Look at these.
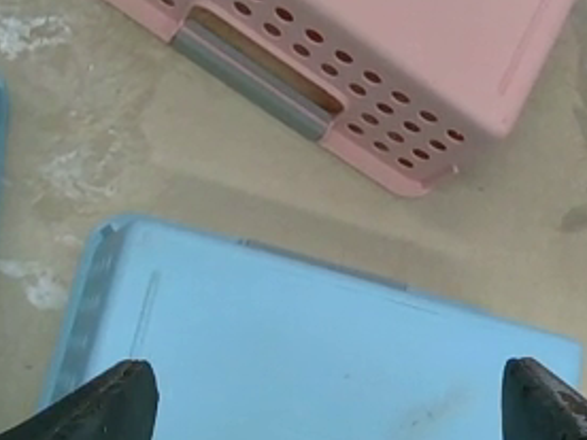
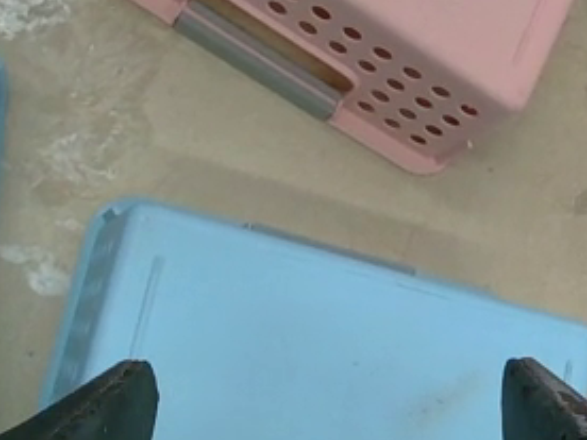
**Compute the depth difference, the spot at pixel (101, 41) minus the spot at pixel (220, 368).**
0.086 metres

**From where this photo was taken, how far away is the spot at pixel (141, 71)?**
0.368 metres

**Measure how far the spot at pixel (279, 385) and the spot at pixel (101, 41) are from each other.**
0.174 metres

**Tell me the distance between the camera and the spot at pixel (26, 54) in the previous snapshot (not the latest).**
0.364 metres

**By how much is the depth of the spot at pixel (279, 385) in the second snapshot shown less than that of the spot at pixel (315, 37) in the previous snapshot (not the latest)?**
0.056 metres

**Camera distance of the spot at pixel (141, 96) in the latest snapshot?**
0.367 metres

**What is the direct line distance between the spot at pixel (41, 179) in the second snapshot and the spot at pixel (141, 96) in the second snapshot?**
0.055 metres

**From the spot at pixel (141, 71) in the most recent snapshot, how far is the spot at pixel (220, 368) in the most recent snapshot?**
0.151 metres

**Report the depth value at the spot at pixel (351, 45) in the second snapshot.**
0.338 metres

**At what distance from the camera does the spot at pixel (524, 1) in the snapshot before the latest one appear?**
0.348 metres

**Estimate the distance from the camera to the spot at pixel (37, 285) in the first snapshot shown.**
0.352 metres

